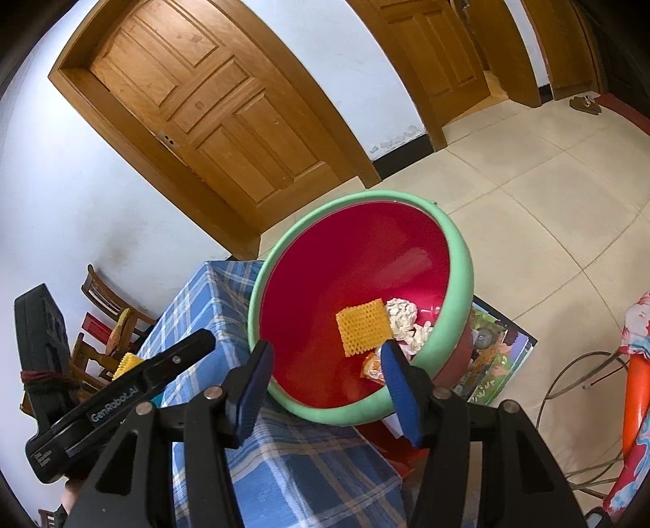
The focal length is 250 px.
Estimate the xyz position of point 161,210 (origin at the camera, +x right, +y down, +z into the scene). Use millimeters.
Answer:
(-950, -414, 1178)

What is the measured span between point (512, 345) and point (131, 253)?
194.0 cm

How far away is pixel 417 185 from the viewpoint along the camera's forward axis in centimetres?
107.5

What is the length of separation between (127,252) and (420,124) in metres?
1.969

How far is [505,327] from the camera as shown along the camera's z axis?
32.4cm

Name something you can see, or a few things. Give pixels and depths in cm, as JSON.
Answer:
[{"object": "picture mat", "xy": [496, 353], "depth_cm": 31.6}]

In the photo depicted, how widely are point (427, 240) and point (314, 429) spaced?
0.767ft

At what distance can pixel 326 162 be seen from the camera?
1351 millimetres

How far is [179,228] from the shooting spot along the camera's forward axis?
1.289 m

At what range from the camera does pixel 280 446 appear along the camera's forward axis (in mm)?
158

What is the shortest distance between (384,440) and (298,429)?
0.675 feet

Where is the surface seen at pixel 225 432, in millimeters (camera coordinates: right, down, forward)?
(-32, 48, 64)

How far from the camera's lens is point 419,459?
28.0cm

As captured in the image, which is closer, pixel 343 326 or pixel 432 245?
pixel 432 245

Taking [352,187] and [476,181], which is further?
[352,187]

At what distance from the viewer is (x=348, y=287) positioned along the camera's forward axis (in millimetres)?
387

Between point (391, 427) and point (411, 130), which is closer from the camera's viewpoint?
point (391, 427)

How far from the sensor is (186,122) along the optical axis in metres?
1.043
